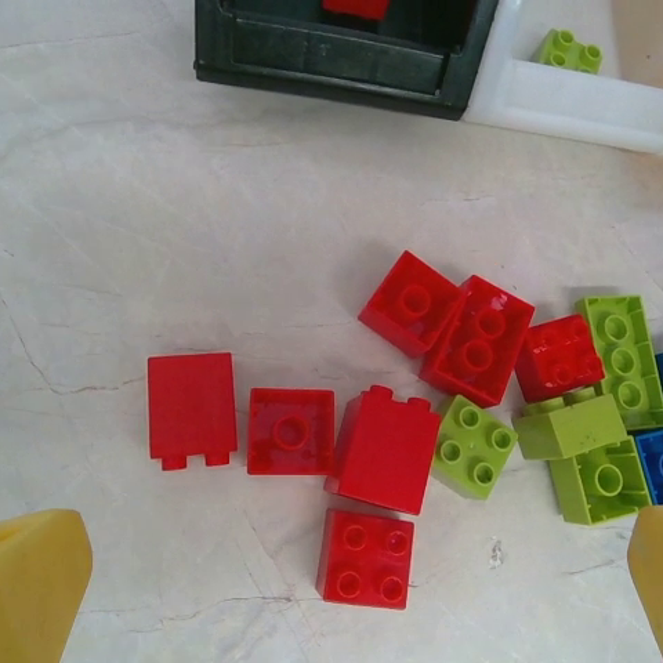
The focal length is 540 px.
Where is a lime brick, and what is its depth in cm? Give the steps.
Position in the image: (474, 449)
Edges: (449, 482), (484, 411)
Span in pixels = √((484 - 449)² + (482 - 411)²) = 79 px
True span ≈ 3.2 cm
Distance from the camera = focal length × true span / span in pixels = 540 × 3.2 / 79 = 21.9 cm
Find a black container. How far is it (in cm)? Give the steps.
Position in the image: (412, 62)
Edges: (196, 60), (479, 60)
Span in pixels = 479 - 196 = 283 px
True span ≈ 11.9 cm
Distance from the camera = focal length × true span / span in pixels = 540 × 11.9 / 283 = 22.7 cm
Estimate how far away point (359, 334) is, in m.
0.24
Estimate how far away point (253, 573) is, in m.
0.21
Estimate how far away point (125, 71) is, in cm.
24.8
